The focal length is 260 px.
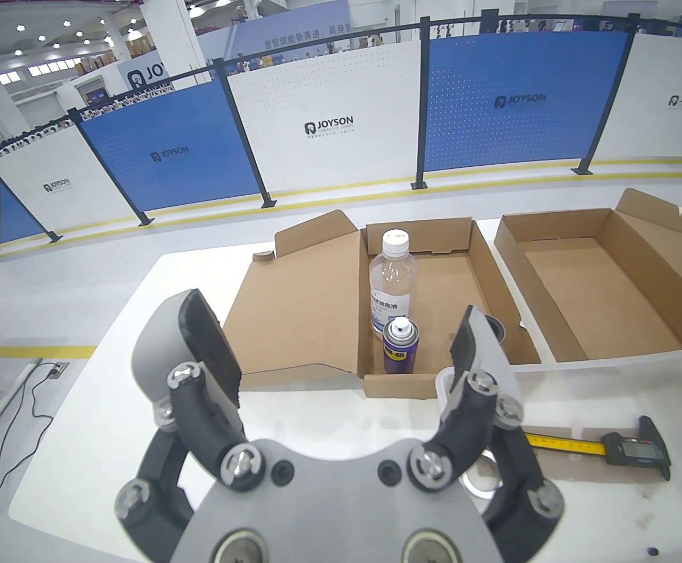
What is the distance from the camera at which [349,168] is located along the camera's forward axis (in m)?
2.335

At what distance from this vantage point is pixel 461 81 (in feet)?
5.869

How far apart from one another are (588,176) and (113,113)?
411.4 cm

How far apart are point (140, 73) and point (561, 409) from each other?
11.296 ft

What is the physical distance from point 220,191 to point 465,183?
234.0cm

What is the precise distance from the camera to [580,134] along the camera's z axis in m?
1.943

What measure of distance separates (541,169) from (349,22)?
2056 mm

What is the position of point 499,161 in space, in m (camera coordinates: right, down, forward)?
(1.473, -1.172, 2.212)

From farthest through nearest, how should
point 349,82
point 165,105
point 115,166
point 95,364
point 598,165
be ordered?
point 115,166 > point 598,165 > point 165,105 > point 349,82 > point 95,364

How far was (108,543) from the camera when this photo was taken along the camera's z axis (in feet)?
0.901

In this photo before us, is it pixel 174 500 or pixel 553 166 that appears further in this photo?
pixel 553 166

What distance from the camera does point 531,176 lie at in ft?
7.064

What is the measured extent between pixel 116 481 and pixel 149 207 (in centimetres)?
318.1

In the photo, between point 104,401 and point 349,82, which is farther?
point 349,82

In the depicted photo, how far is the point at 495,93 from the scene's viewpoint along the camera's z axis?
1818 mm

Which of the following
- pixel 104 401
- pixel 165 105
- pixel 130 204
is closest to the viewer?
pixel 104 401

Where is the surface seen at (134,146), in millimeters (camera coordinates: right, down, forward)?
(-1845, -1337, 2221)

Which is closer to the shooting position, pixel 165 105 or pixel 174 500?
pixel 174 500

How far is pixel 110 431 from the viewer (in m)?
0.375

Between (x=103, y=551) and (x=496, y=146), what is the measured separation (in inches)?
115.79

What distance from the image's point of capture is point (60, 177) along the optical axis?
2.471m

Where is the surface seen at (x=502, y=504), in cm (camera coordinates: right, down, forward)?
(4.7, 5.9, 6.6)

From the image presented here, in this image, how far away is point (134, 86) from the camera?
2161 mm
